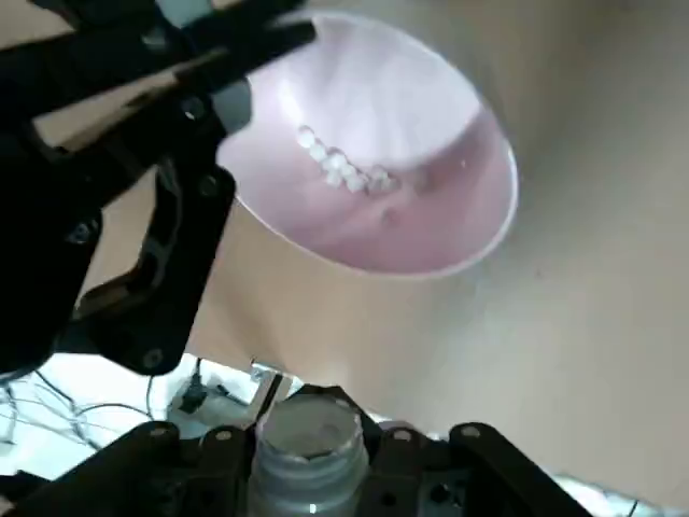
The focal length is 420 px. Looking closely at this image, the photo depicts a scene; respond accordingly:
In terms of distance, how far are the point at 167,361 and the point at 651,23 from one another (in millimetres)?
350

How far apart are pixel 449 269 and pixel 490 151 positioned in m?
0.053

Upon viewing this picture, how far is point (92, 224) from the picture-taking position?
0.327 ft

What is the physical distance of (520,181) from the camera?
1.161 ft

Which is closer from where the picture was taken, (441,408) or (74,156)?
(74,156)

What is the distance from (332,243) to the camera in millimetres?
212

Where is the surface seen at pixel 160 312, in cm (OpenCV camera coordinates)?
(-5.2, 1.4, 11.7)

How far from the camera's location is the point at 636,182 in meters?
0.332

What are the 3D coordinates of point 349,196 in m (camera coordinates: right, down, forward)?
(0.002, -0.036, 0.219)

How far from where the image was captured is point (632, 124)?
309 millimetres

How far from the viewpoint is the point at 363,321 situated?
19.12 inches

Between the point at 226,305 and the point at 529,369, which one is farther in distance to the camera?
the point at 226,305

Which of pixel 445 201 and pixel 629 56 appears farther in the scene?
pixel 629 56

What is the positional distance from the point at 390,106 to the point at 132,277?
13.4cm

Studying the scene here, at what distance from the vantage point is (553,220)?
0.365 metres

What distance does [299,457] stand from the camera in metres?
0.096

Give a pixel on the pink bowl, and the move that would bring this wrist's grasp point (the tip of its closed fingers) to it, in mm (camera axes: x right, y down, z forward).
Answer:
(377, 162), offset (24, -103, 57)

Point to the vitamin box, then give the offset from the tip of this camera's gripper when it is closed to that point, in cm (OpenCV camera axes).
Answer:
(310, 427), offset (-0.1, -0.8, -4.8)

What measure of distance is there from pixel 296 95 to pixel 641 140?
0.896 feet
